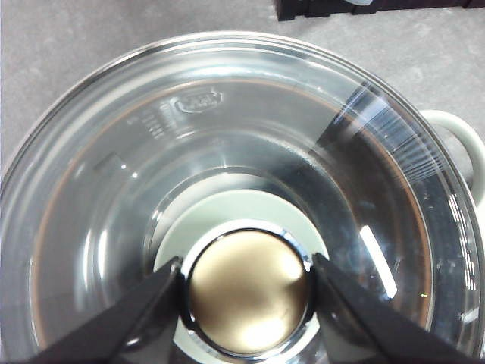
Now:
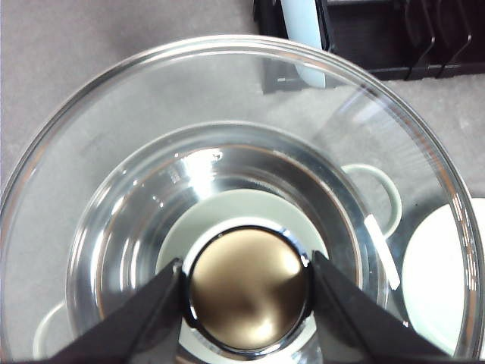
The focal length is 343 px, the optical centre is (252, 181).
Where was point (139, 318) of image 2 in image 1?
on the gripper
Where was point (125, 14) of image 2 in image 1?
out of view
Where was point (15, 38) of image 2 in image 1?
out of view
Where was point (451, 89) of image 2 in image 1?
out of view
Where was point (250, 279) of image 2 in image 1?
moved
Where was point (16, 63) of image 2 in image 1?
out of view
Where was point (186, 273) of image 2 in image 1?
moved
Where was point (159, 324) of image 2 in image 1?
on the gripper
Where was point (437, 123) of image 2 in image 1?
out of view
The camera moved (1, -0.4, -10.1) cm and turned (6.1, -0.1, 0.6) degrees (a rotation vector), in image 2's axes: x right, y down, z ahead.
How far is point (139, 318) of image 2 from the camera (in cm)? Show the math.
Match in image 1: it moves with the camera, so can't triangulate
Depth ~ 8.5 cm
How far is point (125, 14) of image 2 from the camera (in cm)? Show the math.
Match in image 1: out of view, so can't triangulate
Depth ~ 46.6 cm
